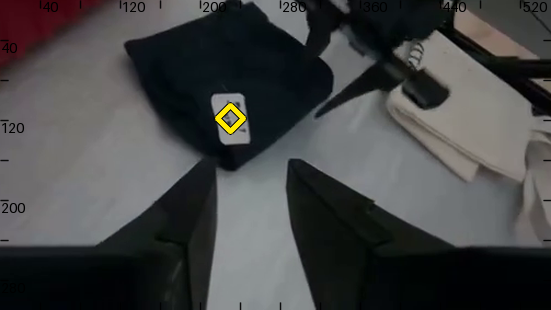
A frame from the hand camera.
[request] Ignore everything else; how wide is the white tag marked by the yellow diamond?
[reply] 3.3 cm
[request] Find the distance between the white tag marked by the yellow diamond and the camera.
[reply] 35.6 cm
